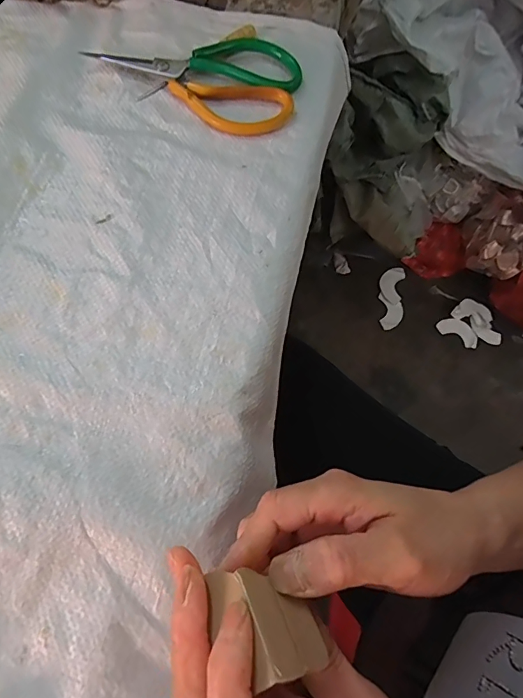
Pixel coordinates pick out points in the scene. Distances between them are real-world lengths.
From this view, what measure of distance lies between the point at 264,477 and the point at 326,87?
1.183 ft

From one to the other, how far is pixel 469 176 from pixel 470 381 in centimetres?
48.2

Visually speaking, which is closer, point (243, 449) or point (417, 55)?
point (243, 449)

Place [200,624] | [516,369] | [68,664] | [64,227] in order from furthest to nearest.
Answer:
[516,369]
[64,227]
[68,664]
[200,624]

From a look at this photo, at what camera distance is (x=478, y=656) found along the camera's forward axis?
0.241 m

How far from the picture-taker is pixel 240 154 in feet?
1.198

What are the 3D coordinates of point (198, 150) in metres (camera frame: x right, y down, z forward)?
(-0.054, -0.167, 0.364)

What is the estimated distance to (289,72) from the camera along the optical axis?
1.308ft

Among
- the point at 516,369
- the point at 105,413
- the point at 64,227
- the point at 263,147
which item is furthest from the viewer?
the point at 516,369

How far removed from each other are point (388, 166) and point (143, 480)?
2.817 ft

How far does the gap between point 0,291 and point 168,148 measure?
6.92 inches

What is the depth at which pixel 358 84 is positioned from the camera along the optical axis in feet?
2.508

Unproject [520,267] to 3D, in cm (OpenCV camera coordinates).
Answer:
(61.7, -19.3, 102.7)

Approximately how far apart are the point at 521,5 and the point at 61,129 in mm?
918

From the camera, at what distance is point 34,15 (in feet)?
1.373

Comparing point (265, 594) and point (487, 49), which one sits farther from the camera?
point (487, 49)

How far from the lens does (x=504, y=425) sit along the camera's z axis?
1.040 meters

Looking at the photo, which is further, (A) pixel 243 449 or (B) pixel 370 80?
(B) pixel 370 80

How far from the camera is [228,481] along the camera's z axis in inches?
10.79

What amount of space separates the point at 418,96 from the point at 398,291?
47.5 cm

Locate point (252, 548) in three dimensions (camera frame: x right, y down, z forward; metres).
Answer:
(-0.004, 0.087, 0.188)

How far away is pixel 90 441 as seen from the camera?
0.895 feet

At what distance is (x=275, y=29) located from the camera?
416 mm
